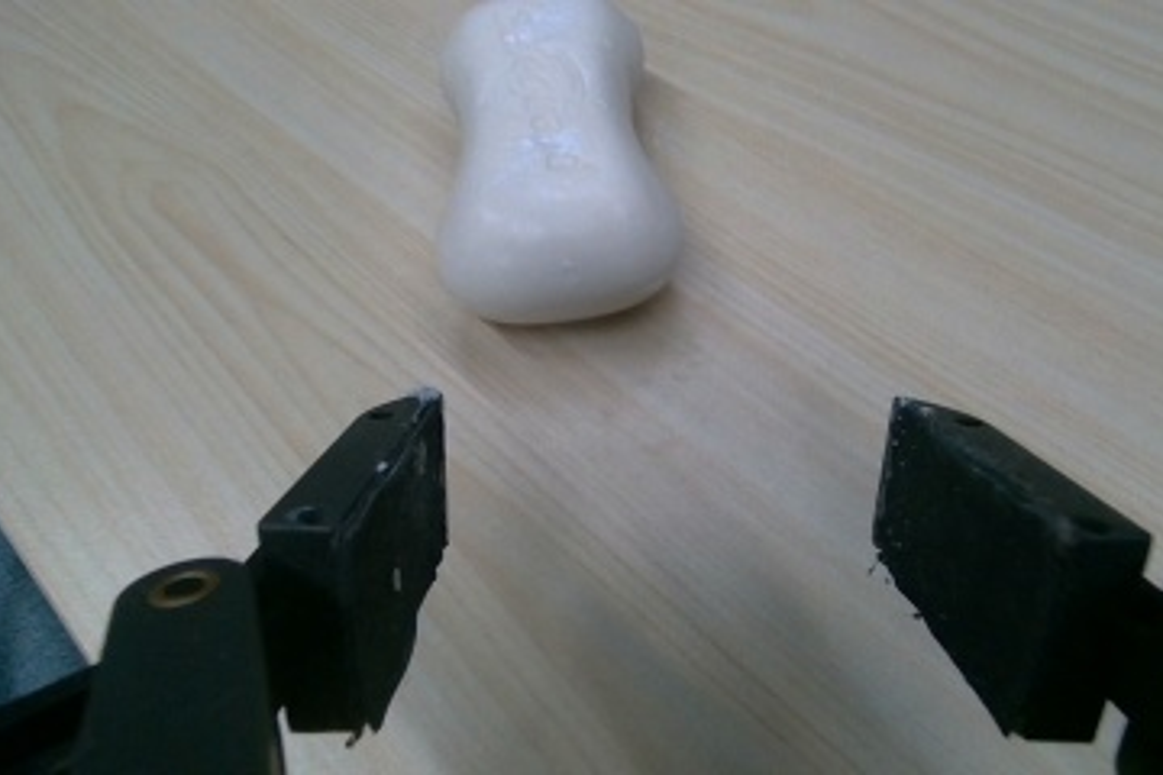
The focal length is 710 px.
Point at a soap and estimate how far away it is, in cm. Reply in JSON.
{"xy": [557, 172], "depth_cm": 14.0}
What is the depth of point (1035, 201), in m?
0.17
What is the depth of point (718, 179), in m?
0.18
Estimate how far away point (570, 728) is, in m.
0.12
